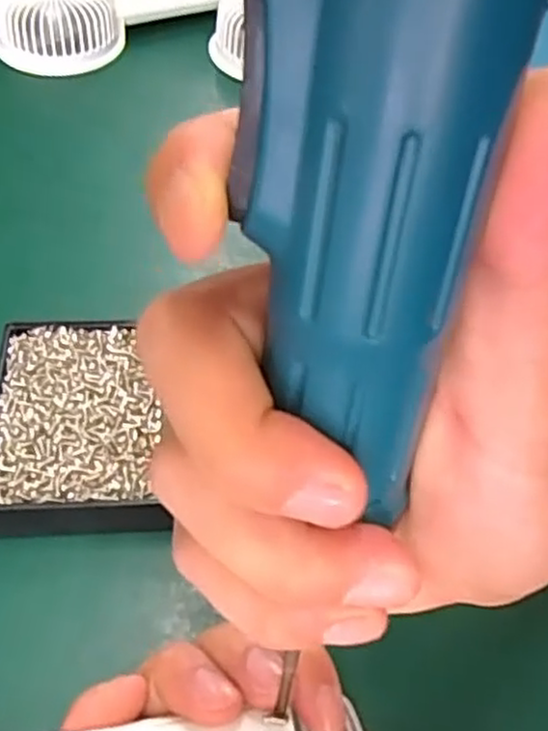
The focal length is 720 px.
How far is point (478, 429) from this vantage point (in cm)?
13.4

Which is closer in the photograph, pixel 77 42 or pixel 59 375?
pixel 59 375

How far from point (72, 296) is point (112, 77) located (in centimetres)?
20.2

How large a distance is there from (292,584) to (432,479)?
34mm

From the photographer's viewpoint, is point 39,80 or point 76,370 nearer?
point 76,370

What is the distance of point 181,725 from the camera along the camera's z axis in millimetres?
207

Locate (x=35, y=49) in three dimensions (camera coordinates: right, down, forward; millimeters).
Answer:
(-159, -211, 452)

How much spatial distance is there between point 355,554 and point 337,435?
0.077 feet

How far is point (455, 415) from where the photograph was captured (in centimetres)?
13.6

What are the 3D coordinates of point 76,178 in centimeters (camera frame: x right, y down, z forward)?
(-11.5, -10.9, 40.1)

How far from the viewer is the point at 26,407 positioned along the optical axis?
0.289 metres

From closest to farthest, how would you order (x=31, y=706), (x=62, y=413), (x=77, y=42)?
1. (x=31, y=706)
2. (x=62, y=413)
3. (x=77, y=42)

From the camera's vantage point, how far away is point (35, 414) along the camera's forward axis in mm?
288

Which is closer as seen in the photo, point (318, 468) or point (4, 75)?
point (318, 468)

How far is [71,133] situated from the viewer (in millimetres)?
430

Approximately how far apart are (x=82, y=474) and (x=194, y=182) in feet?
0.628

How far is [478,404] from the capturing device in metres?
0.133

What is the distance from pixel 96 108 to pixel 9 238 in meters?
0.128

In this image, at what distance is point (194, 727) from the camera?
0.206m

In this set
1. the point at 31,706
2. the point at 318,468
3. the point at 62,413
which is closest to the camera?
the point at 318,468

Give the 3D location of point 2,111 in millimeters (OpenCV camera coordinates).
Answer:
(-173, -162, 435)

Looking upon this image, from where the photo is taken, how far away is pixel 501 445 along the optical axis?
134 mm

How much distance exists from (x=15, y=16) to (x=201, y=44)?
0.133m
